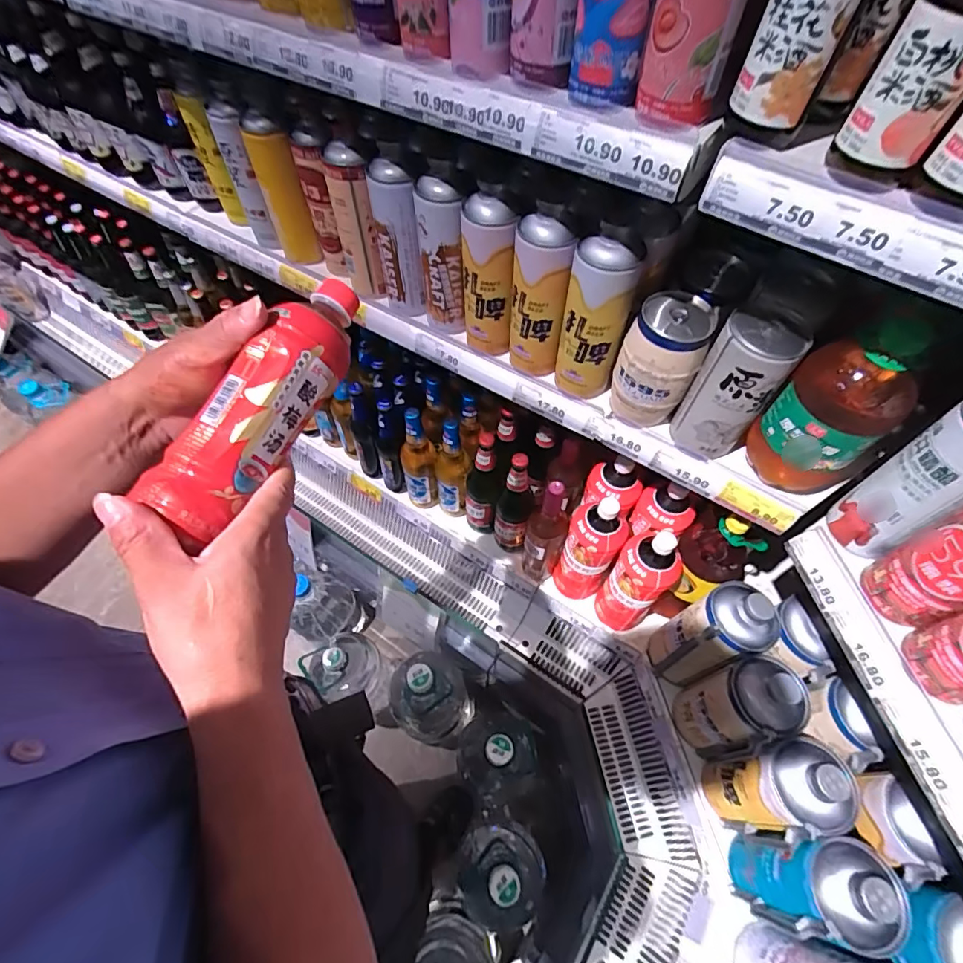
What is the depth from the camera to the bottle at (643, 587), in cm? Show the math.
Opposite edges: (676, 536), (599, 620)
Actual span parallel to the image plane ≈ 19.5 cm
Apparent span = sqrt((676 - 599)^2 + (620 - 536)^2) = 114 px
Focal length ≈ 490 px
Depth = focal length * actual span / apparent span = 490 * 19.5 / 114 = 83.8 cm
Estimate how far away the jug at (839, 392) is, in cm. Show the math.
Opposite edges: (923, 319), (764, 483)
Actual span parallel to the image plane ≈ 26.5 cm
Apparent span = sqrt((923 - 764)^2 + (483 - 319)^2) = 228 px
Depth = focal length * actual span / apparent span = 490 * 26.5 / 228 = 57.0 cm
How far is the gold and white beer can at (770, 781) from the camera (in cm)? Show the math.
Opposite edges: (700, 778), (860, 794)
Actual span parallel to the image plane ≈ 22.8 cm
Apparent span = sqrt((860 - 700)^2 + (794 - 778)^2) = 161 px
Depth = focal length * actual span / apparent span = 490 * 22.8 / 161 = 69.4 cm
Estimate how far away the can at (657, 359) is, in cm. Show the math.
Opposite edges: (693, 295), (628, 423)
Actual span parallel to the image plane ≈ 18.6 cm
Apparent span = sqrt((693 - 628)^2 + (423 - 295)^2) = 144 px
Depth = focal length * actual span / apparent span = 490 * 18.6 / 144 = 63.3 cm
